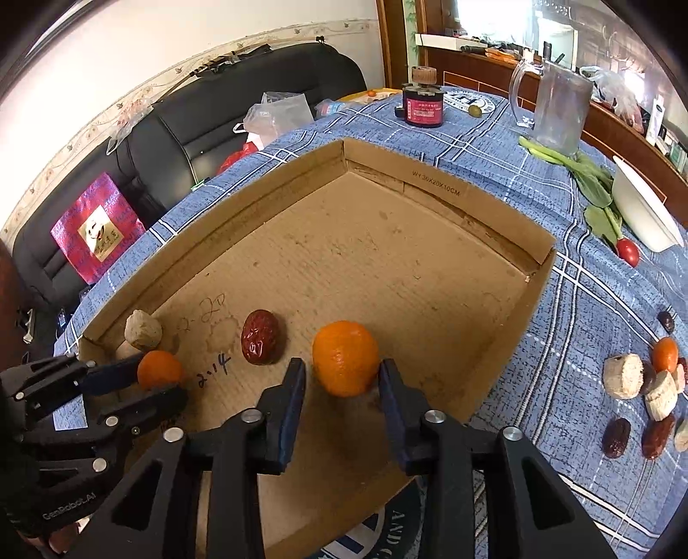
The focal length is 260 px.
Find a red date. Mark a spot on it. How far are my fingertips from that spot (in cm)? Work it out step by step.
Where the fingertips would meet: at (342, 369), depth: about 12.9 cm
Red date: at (258, 336), depth: about 13.5 cm
Forward = object depth - fingertip depth = 13.5 - 12.9 = 0.6 cm
Right of the fingertips: about -4.4 cm
Down from the fingertips: about -1.6 cm
Total distance = sqrt(forward^2 + right^2 + down^2) = sqrt(0.6^2 + (-4.4)^2 + (-1.6)^2) = 4.7 cm
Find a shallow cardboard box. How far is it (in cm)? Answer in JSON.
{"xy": [486, 207], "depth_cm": 15.4}
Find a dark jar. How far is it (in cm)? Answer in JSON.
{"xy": [423, 102], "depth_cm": 26.6}
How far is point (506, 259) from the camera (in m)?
0.162
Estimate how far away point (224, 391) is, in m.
0.138
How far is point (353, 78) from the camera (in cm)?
92.0
